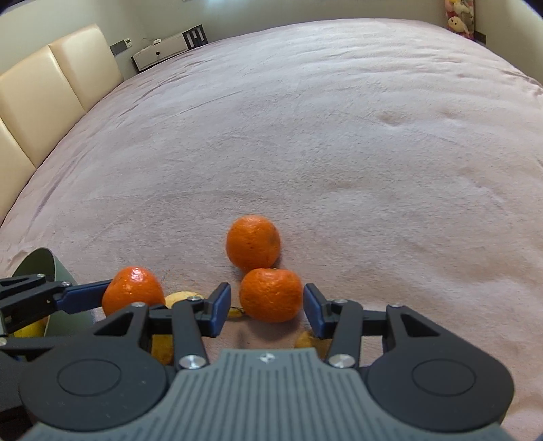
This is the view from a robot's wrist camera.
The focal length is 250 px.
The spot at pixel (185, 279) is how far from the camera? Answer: 23.2 centimetres
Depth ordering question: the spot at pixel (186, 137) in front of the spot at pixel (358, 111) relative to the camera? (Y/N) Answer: N
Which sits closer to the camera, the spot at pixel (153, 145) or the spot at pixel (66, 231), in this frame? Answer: The spot at pixel (66, 231)
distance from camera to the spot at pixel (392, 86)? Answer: 36.1 centimetres
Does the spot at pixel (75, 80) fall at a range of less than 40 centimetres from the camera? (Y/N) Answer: N
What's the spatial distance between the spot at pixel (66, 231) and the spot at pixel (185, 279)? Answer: 31.9 centimetres
